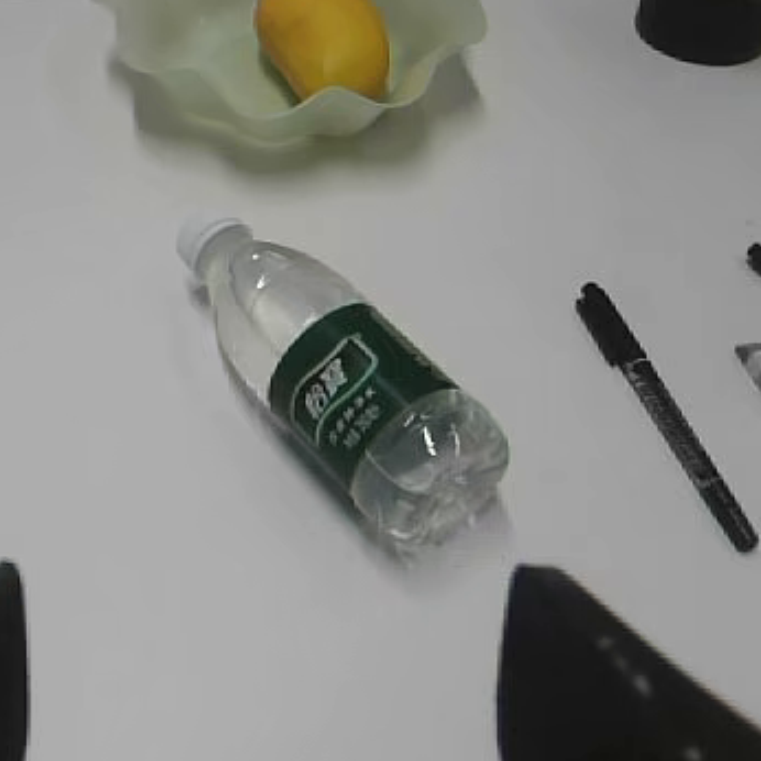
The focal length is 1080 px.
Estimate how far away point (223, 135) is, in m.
0.585
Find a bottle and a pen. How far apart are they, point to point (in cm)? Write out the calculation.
Bottle: at (418, 454), depth ≈ 38.1 cm
Pen: at (599, 315), depth ≈ 48.0 cm
Gap in the image plane ≈ 11.0 cm
Depth gap = 48.0 − 38.1 = 9.9 cm
Distance = √(gap in the image plane² + depth gap²) = √(11.0² + 9.9²) = 14.8 cm
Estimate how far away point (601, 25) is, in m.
0.661
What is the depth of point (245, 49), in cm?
64.4
